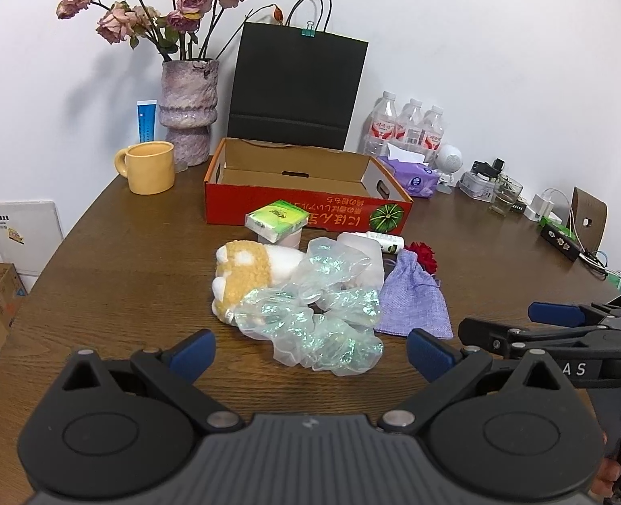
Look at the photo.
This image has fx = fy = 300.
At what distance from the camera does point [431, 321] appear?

About 13 in.

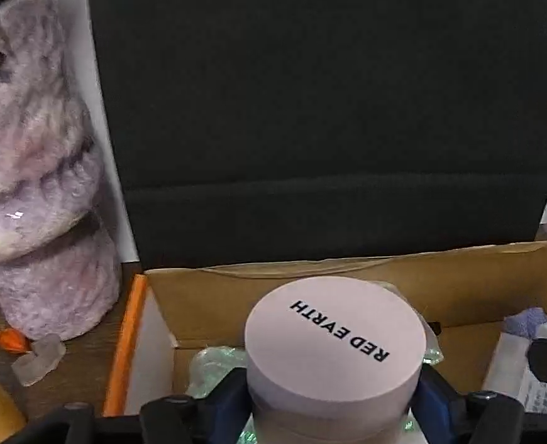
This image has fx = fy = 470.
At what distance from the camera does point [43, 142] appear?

About 10 in.

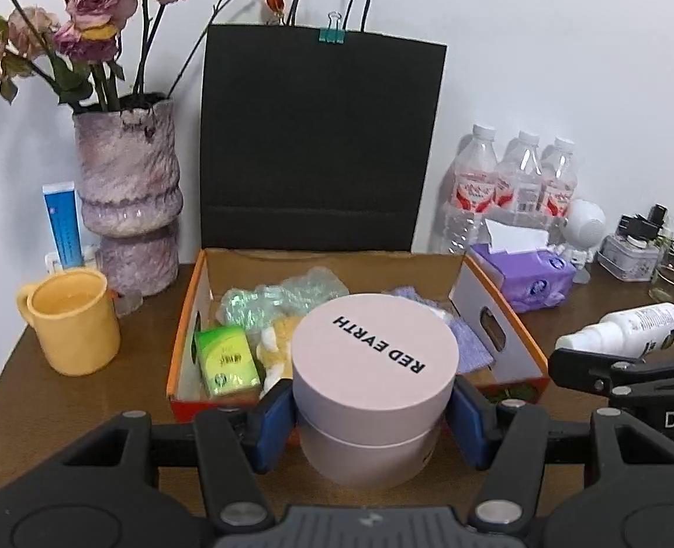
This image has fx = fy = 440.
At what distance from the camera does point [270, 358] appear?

About 15 in.

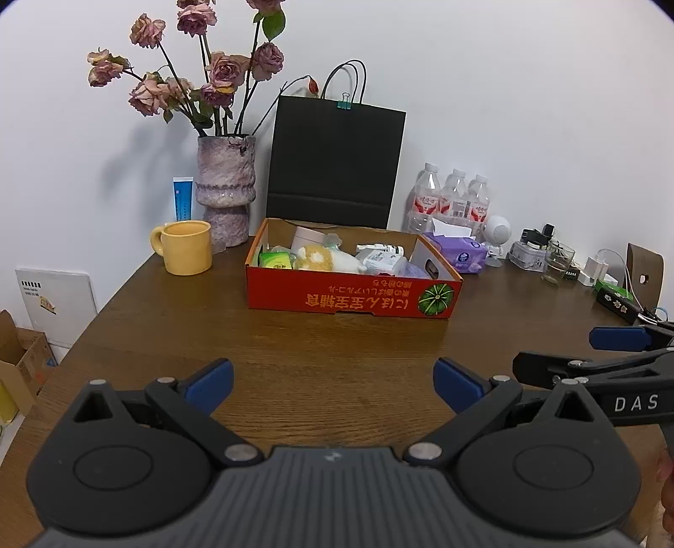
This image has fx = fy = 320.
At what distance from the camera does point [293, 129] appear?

About 22 in.

